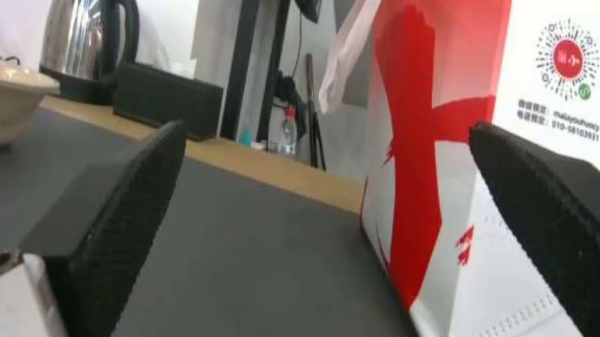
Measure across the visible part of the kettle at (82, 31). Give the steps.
Actual size ≈ 20.2 cm
Edge pixels: (46, 24), (137, 42)
Size in pixels = √((137 − 46)² + (42 − 24)²) = 93 px
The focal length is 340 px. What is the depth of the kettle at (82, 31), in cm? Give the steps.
Distance from the camera = focal length × actual size / size in pixels = 340 × 20.2 / 93 = 73.8 cm
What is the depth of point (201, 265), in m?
0.325
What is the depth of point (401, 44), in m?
0.358
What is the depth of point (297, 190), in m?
0.681
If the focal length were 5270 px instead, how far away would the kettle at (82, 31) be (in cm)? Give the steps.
Distance from the camera = focal length × actual size / size in pixels = 5270 × 20.2 / 93 = 1144.7 cm
